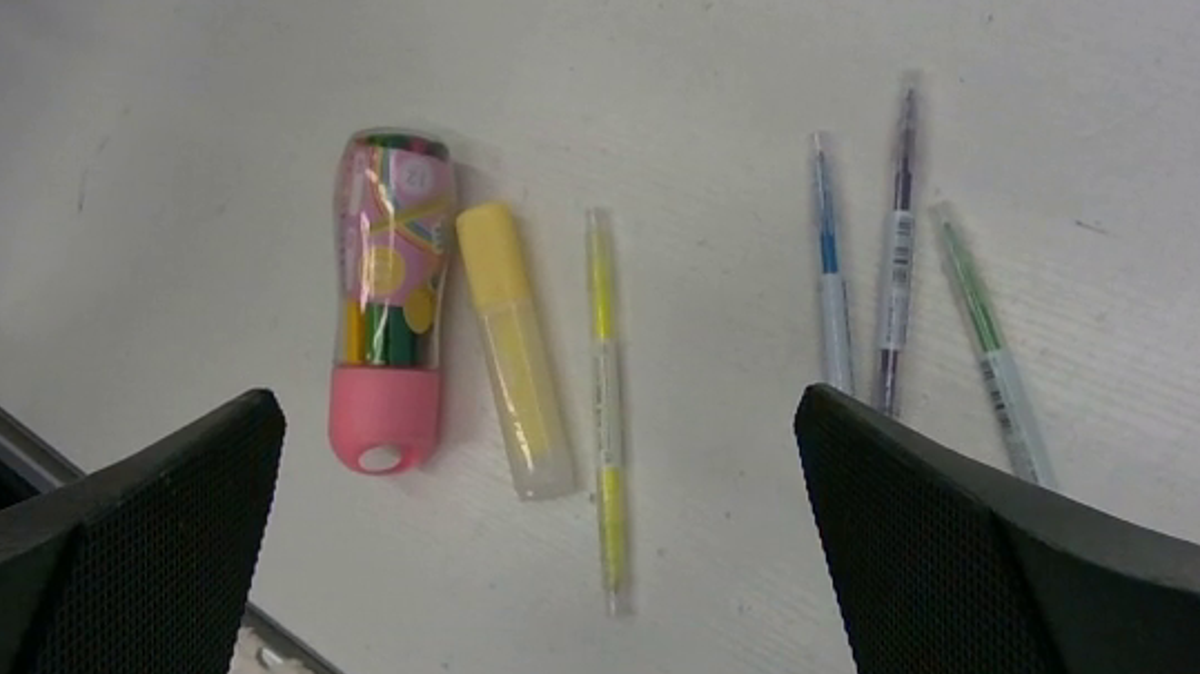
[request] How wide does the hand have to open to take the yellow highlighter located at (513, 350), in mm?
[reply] Just about 24 millimeters.
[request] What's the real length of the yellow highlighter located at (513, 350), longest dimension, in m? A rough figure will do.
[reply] It's 0.12 meters long.
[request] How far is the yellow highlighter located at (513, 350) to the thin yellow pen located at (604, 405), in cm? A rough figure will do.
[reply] Somewhere around 4 centimeters.
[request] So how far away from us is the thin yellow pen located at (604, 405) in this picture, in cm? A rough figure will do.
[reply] The depth is 33 centimeters.
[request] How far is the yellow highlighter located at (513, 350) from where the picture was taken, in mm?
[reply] 338 millimeters from the camera.
